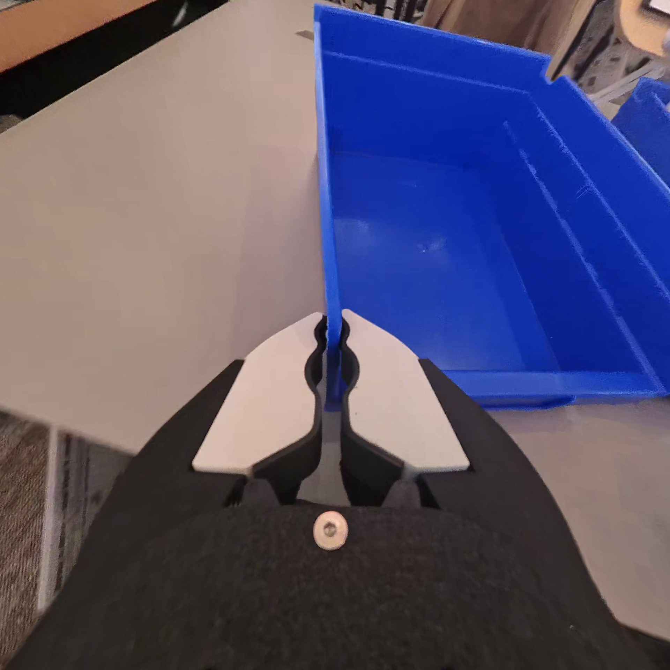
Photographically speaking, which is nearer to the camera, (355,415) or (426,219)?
(355,415)

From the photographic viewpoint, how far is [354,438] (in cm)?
6.9

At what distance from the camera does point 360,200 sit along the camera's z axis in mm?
278

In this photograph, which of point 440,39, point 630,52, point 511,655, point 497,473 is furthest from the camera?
point 630,52

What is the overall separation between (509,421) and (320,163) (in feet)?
0.666

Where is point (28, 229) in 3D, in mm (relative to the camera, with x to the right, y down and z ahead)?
(-222, -76, 203)

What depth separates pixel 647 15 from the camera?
0.859 ft

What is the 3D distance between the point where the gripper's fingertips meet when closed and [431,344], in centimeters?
10.4

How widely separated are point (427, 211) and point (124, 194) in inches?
10.70

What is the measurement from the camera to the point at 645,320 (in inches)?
6.77

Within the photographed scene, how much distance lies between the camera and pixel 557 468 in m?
0.186

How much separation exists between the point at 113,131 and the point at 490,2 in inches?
66.08

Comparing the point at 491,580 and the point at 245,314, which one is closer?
the point at 491,580

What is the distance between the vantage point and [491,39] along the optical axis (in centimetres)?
123.3

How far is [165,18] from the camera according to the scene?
0.399 meters

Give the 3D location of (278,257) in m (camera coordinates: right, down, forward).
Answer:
(-0.046, -0.063, 0.228)

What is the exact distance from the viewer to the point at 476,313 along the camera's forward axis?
234 millimetres

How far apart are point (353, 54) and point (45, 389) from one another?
335 millimetres

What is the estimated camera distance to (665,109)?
0.801 ft

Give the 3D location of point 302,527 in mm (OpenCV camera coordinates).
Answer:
(-6, 34, 49)

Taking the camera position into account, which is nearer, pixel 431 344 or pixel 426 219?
pixel 431 344

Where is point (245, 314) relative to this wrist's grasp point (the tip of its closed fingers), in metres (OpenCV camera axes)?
(-0.063, -0.005, 0.058)

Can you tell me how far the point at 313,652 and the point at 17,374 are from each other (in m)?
0.217

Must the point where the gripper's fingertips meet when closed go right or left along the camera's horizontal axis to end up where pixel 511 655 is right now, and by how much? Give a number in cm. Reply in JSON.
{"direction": "right", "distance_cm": 2.4}

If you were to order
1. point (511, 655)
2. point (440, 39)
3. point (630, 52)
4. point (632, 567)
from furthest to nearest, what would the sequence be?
point (630, 52), point (440, 39), point (632, 567), point (511, 655)

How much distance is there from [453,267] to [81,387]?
0.931ft

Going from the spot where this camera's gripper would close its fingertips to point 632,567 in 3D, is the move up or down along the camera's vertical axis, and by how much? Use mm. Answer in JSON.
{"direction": "down", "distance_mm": 147}
